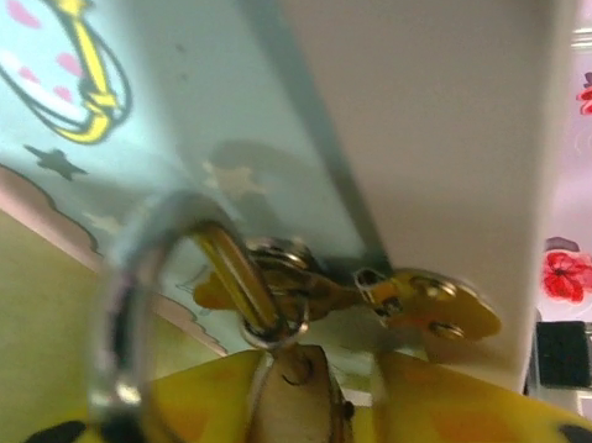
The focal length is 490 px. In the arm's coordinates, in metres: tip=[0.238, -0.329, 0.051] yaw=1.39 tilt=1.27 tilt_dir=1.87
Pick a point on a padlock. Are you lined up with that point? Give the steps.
Padlock: pixel (257, 418)
Spot straight below the gripper: (319, 345)
Gap right in the picture ~ -0.019 m
Gap up in the picture ~ -0.006 m
Picture right, in the arm's axes = (cos(yaw), sin(yaw)) = (cos(1.39), sin(1.39)) = (0.180, 0.984)
Picture up, in the arm's axes = (-sin(yaw), cos(yaw)) = (-0.984, 0.180)
Move = gap right * picture right + gap up * picture up = -0.019 * (0.180, 0.984) + (-0.006) * (-0.984, 0.180) = (0.002, -0.020) m
Goal = tip + move = (0.238, -0.329) + (0.002, -0.020) = (0.240, -0.349) m
Distance to move = sqrt(0.002**2 + (-0.020)**2) = 0.02010 m
Lined up (within 0.02 m)? 0.02010 >= 0.02, so no
